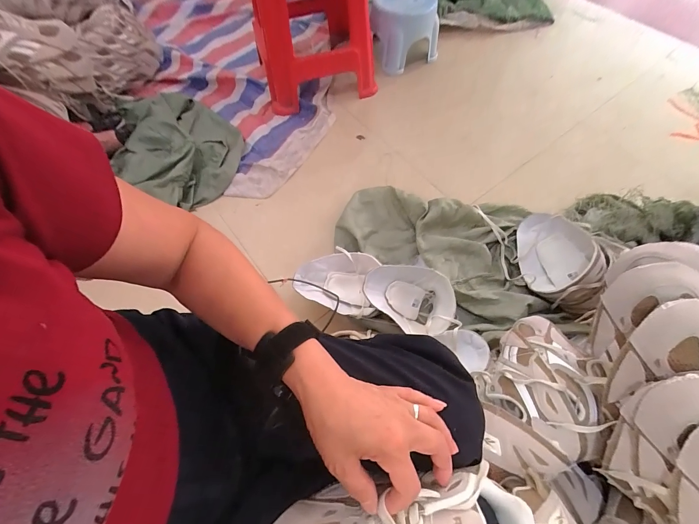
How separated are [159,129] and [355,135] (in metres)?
0.576

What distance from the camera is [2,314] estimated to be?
13.0 centimetres

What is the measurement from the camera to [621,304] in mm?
385

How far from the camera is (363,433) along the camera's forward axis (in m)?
0.236

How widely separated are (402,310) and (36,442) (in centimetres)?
65.3

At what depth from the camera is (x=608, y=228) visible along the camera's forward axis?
80.4cm

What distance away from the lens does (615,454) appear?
0.370 meters

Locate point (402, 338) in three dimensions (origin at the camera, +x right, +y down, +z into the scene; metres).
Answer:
(0.067, 0.097, 0.382)

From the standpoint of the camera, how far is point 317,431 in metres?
0.245

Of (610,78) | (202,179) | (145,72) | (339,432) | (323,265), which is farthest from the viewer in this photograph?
(610,78)

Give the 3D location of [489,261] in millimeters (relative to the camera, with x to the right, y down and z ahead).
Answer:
(363, -1, 785)

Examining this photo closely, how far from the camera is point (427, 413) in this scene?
0.281 meters

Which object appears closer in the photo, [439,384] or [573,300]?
[439,384]

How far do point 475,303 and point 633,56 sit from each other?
1239 millimetres

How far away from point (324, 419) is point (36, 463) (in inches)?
6.44

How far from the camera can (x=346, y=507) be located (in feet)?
0.939

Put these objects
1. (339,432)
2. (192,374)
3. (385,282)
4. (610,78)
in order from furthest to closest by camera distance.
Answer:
1. (610,78)
2. (385,282)
3. (192,374)
4. (339,432)

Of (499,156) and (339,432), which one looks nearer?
(339,432)

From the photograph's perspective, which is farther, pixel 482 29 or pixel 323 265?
pixel 482 29

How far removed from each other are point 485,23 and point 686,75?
2.518ft

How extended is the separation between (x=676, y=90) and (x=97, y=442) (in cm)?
176.9

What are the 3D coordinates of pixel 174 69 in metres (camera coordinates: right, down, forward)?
(-0.600, -0.662, 1.040)

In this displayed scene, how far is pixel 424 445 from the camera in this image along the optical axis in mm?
260
